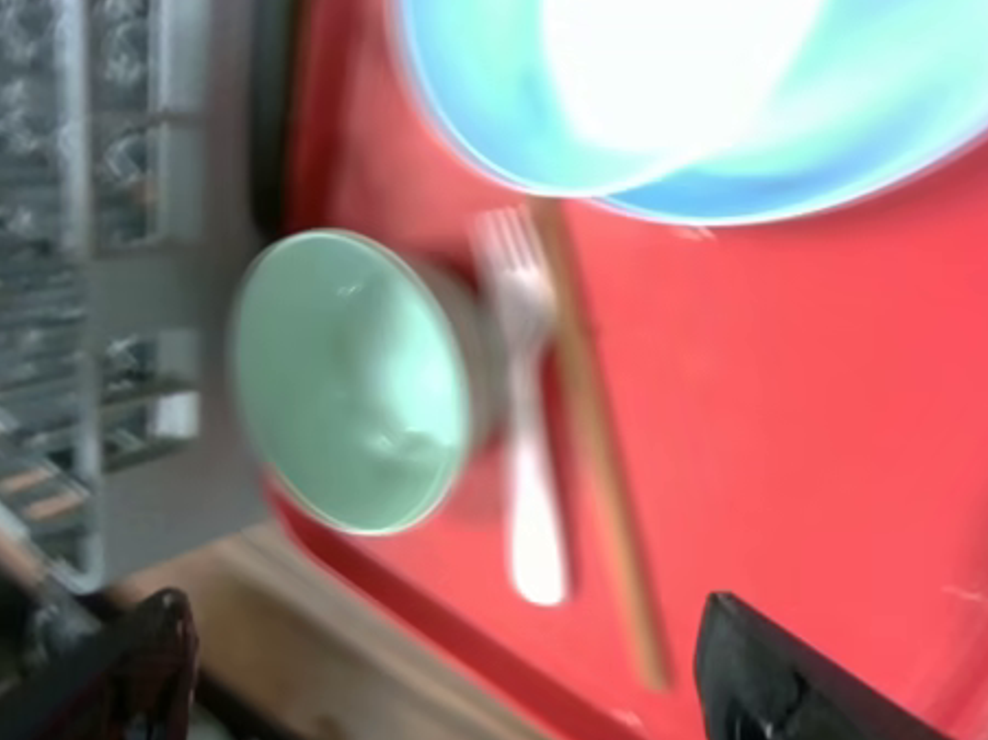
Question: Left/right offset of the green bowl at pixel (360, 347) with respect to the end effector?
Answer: Left: 1.6 in

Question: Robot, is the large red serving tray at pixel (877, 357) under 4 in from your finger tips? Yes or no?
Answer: No

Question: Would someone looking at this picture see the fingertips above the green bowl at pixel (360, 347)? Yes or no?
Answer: No

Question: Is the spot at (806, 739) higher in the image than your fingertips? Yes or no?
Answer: No

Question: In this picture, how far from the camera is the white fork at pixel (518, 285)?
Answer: 10.5 in

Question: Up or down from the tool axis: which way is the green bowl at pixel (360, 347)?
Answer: Down

